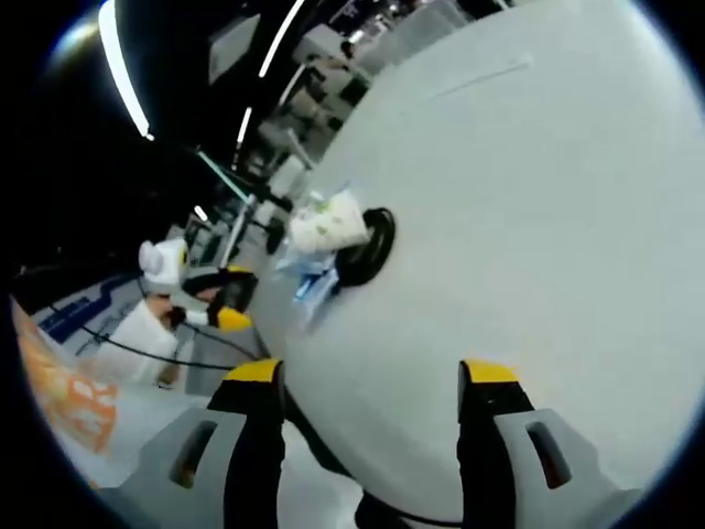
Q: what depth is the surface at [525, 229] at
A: ~15.0 cm
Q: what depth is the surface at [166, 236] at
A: ~329.6 cm
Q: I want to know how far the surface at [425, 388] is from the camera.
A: ~15.8 cm
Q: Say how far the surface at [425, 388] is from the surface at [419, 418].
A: ~2.6 cm
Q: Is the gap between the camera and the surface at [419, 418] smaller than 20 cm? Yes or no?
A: yes
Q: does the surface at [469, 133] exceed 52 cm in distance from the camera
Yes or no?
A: no
